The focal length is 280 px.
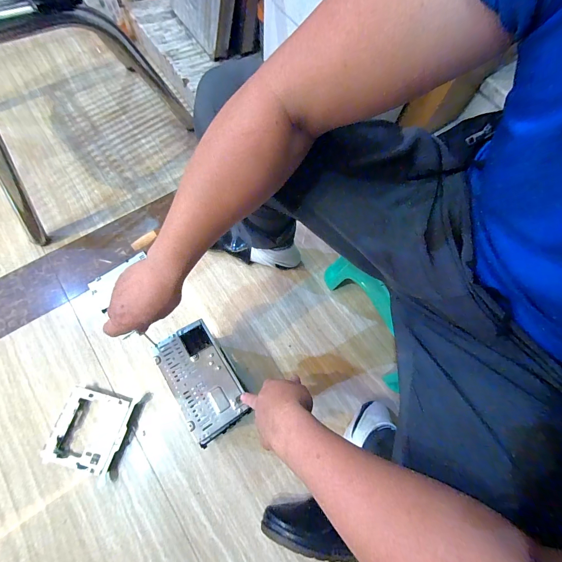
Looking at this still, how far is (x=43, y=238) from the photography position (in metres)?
0.721

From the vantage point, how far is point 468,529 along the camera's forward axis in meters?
0.196

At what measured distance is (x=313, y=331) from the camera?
71.6cm

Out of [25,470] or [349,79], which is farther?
[25,470]

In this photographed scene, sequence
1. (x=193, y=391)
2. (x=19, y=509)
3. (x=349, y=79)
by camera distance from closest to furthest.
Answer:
(x=349, y=79) < (x=193, y=391) < (x=19, y=509)

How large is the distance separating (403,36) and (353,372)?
2.079ft

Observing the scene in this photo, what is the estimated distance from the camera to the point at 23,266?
0.735 meters

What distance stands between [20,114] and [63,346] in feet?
2.484

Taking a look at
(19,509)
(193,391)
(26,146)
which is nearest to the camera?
(193,391)

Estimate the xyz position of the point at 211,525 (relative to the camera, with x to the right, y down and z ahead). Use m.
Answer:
(-0.141, 0.497, 0.578)

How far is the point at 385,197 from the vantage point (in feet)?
1.240

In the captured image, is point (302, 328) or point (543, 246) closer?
point (543, 246)

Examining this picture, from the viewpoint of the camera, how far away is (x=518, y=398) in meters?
0.315

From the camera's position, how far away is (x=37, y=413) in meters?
0.616

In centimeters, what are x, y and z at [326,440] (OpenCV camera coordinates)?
(4.5, 15.8, 28.2)

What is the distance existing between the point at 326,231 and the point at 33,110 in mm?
1087

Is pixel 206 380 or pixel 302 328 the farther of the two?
pixel 302 328

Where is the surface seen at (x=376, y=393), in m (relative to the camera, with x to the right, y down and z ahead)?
(0.224, 0.262, 0.664)

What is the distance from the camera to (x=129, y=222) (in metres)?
0.789

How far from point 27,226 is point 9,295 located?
18.2cm

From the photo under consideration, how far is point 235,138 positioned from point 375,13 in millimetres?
137

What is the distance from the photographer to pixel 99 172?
843 millimetres

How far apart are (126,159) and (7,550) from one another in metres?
0.944
